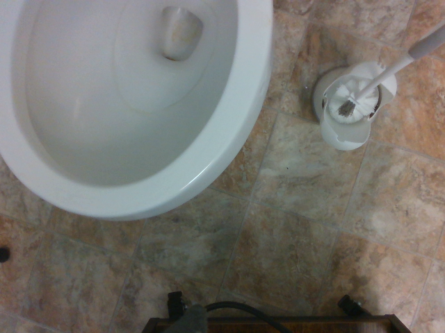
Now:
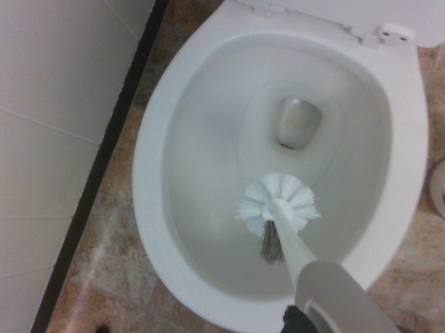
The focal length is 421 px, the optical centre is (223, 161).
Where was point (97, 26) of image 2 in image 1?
out of view
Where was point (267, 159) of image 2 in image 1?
[146, 67]
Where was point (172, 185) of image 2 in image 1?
[28, 84]
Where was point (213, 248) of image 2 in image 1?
[78, 148]
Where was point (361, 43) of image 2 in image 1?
out of view
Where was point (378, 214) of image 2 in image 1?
[225, 103]
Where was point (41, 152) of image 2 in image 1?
out of view
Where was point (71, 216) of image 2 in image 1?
out of view
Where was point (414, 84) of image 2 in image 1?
out of view
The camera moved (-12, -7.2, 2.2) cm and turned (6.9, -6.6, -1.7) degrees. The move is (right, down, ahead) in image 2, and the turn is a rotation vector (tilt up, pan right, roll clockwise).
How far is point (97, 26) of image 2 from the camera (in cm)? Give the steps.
Match in image 1: out of view, so can't triangulate
Depth ≈ 68.2 cm
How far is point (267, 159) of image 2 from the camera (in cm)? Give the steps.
Match in image 1: (146, 67)
Lens distortion: small
Corrected for the turn = (146, 67) rotated by (-6.9, 6.6, 1.7) degrees = (198, 119)
Disparity in x = 198 − 267 = -69 px
Pixels from centre = 198 − 223 = -25 px
Depth = (focal length × move right − pixels from centre × move ahead) ÷ disparity = (421 × (-12) − (-25) × 2.2) ÷ (-69) = (-5052 − (-55)) ÷ (-69) = -4997 ÷ (-69) = 72.4 cm
